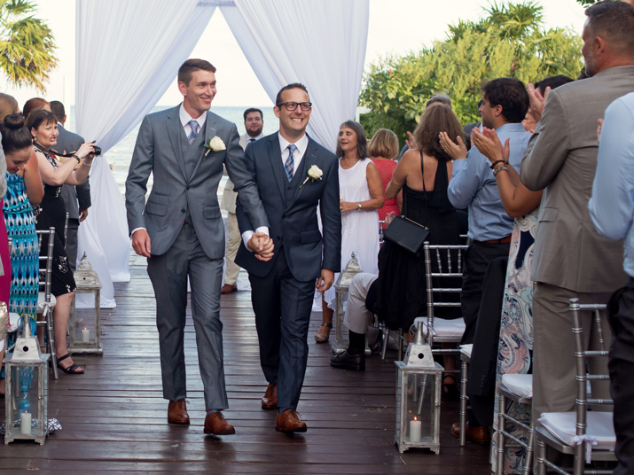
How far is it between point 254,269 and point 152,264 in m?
0.52

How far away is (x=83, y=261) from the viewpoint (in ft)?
20.1

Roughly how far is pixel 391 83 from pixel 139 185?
878 inches

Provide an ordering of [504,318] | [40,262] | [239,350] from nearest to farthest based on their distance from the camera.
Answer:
1. [504,318]
2. [40,262]
3. [239,350]

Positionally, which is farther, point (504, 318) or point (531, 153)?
point (504, 318)

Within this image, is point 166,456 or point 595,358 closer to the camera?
point 595,358

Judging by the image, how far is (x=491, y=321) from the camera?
12.5ft

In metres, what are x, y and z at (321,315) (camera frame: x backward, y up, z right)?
(-7.69, -0.72, 0.04)

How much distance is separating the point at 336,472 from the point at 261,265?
1.12m

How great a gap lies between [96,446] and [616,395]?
253cm

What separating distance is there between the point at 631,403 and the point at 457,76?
26667 millimetres

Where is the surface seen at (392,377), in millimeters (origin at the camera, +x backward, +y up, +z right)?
(-5563, -926, 496)

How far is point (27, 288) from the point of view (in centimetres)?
438

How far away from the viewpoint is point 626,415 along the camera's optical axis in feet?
7.81

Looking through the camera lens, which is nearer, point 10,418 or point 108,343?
point 10,418

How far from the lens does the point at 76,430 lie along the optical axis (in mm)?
4200

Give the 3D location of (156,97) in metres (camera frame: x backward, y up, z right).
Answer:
(-7.39, 1.27, -1.45)

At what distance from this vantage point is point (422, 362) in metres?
3.99

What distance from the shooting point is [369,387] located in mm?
5272

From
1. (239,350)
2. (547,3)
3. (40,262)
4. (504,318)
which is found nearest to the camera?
(504,318)

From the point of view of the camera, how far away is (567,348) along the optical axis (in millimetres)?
2995

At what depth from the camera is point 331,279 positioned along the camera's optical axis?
4250mm

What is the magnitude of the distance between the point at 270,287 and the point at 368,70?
1021 inches
